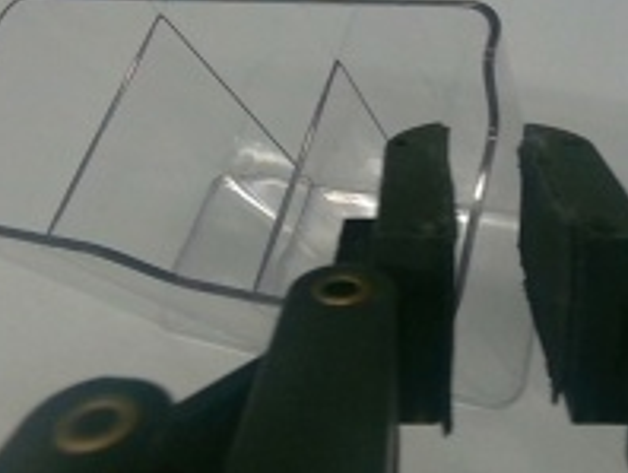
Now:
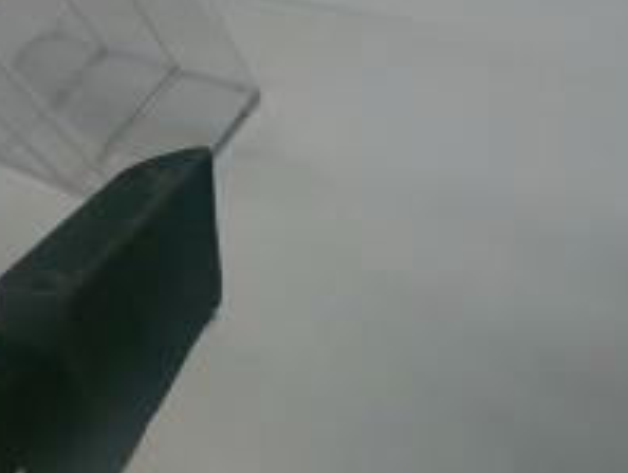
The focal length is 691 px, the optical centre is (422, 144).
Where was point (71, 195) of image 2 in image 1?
[150, 315]
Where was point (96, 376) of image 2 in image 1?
on the gripper
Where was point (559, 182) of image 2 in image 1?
out of view
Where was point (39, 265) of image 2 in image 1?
on the gripper
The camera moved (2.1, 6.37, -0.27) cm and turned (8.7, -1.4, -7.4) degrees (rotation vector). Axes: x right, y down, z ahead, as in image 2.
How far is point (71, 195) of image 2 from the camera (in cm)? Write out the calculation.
In image 1: (150, 315)
Lens distortion: small
Without the rotation = (150, 315) rotated by (-8.7, 1.4, 7.4) degrees = (130, 391)
Shift in y = 391 - 195 = 196 px
Pixels from centre = 391 - 144 = 247 px
Depth = (focal length * move down - pixels from centre * move ahead) / shift = (691 * 6.37 - 247 * (-0.27)) / 196 = (4401.67 - (-66.69)) / 196 = 4468.36 / 196 = 22.8 cm
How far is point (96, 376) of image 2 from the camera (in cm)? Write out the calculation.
In image 1: it moves with the camera, so can't triangulate
Depth ≈ 6.8 cm
